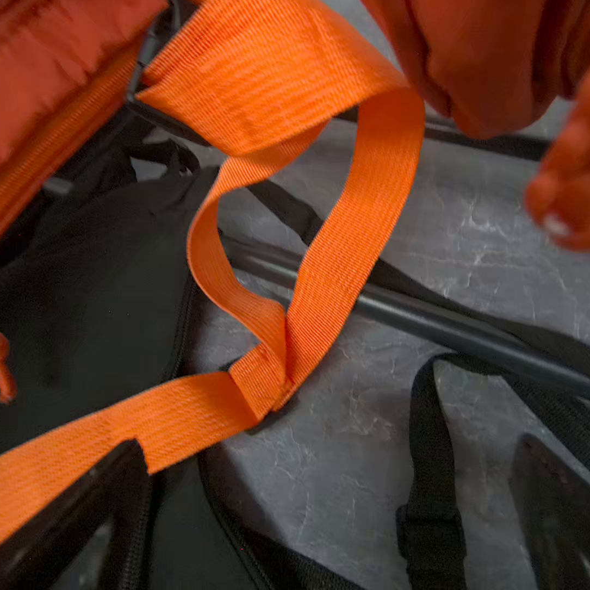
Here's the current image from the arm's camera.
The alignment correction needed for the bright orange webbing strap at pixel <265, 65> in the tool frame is 1.9 centimeters left and 8.6 centimeters up.
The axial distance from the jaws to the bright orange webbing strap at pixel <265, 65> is 7.0 centimeters.
